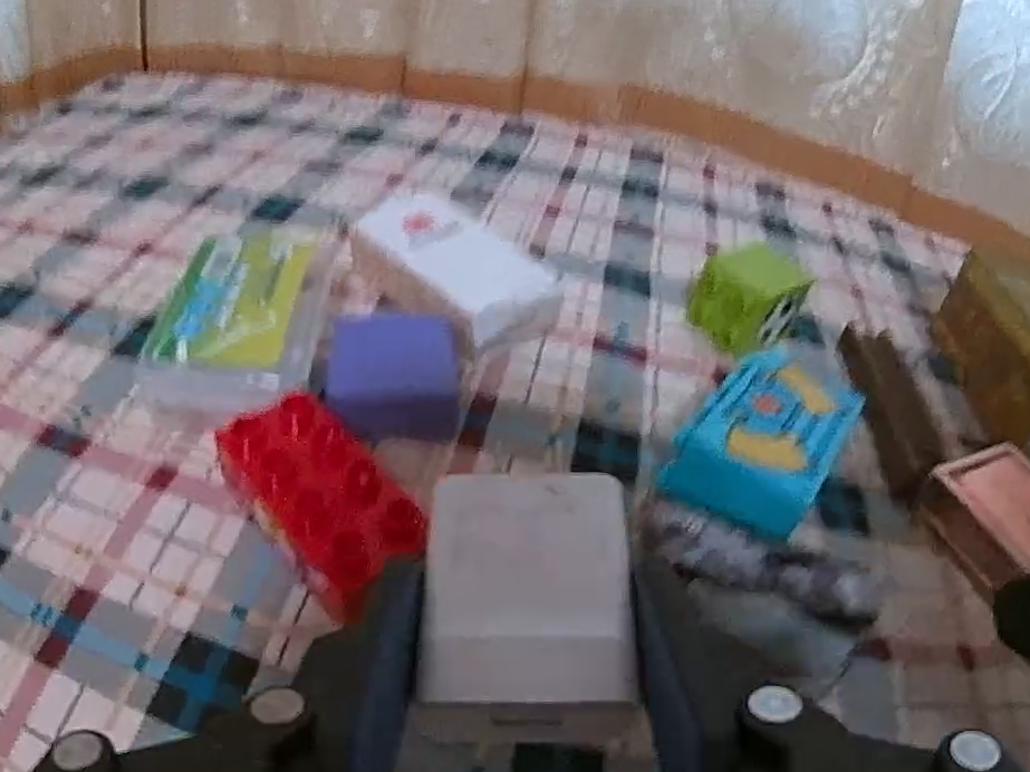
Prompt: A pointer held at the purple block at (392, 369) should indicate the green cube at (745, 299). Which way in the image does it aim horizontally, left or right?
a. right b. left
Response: a

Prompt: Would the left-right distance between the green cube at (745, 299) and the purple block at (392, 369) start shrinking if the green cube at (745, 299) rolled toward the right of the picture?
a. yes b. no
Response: b

